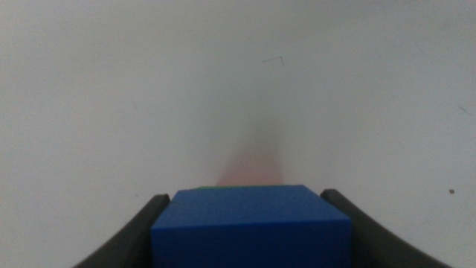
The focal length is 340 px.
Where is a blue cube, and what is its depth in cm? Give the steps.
Location: (255, 226)
Opposite edges: (152, 226), (350, 226)
Size in pixels = 350 − 152 = 198 px
Physical size ≈ 5.6 cm
Distance from the camera = focal length × physical size / size in pixels = 340 × 5.6 / 198 = 9.6 cm
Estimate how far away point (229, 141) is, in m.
0.25
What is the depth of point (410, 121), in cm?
25.6
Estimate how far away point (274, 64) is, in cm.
26.2
